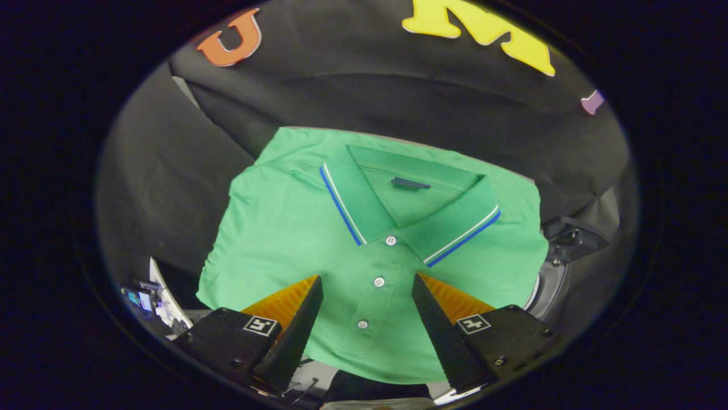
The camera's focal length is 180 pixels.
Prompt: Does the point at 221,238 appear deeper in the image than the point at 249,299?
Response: yes

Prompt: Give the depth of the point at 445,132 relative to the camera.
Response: roughly 56.4 cm

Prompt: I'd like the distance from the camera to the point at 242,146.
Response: roughly 68.7 cm

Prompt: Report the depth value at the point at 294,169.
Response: roughly 21.1 cm

